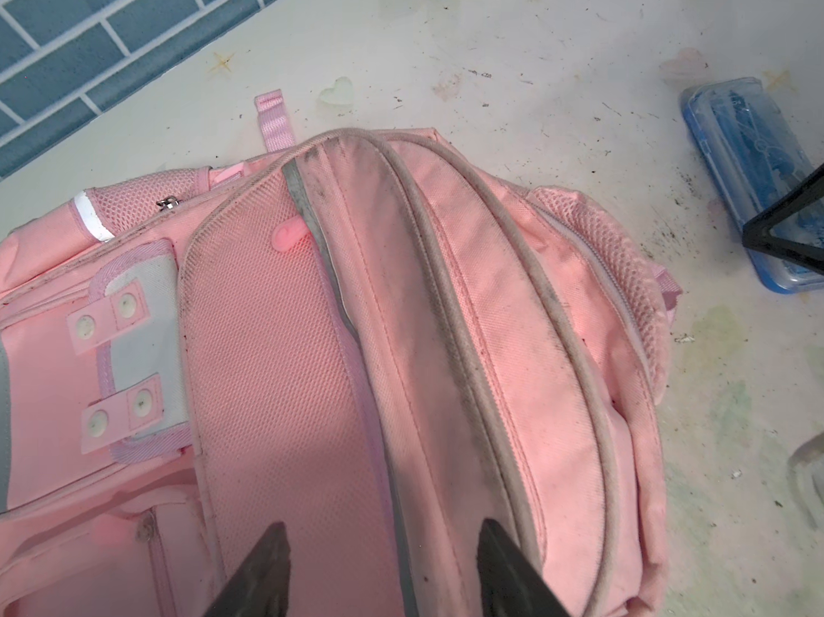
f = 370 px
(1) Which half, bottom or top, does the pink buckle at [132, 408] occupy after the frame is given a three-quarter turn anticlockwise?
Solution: Top
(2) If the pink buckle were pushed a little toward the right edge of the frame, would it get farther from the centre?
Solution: No
